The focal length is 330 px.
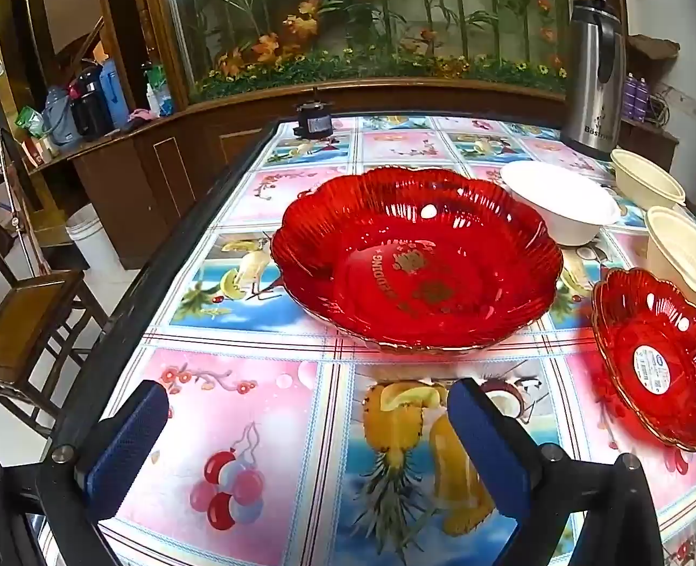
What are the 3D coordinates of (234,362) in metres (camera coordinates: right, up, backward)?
(-0.073, -0.052, -0.203)

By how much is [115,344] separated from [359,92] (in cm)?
122.1

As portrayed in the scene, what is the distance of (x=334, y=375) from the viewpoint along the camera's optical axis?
194 mm

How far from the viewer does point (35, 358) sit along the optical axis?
0.54 m

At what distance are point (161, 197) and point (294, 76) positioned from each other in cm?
79.2

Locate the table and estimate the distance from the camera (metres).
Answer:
[269, 469], 0.150 metres

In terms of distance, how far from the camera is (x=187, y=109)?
1152 millimetres

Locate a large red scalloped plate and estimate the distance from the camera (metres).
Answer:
(418, 259), 0.268 metres

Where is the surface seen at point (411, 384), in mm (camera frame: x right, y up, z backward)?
(38, -59, -187)

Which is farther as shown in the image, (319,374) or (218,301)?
(218,301)

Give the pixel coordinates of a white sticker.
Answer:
(656, 360)

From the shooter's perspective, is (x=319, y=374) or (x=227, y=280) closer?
(x=319, y=374)

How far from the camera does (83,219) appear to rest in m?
1.38

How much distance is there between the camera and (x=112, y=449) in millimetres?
59

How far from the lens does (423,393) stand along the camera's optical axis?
182 millimetres

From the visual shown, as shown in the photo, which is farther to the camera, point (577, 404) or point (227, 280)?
point (227, 280)

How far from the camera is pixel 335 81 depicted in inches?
44.64

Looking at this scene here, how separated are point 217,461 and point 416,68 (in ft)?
4.57

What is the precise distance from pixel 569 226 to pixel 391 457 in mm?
230

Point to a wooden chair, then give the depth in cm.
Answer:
(21, 320), 60.4 cm

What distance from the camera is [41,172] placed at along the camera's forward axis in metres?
1.16
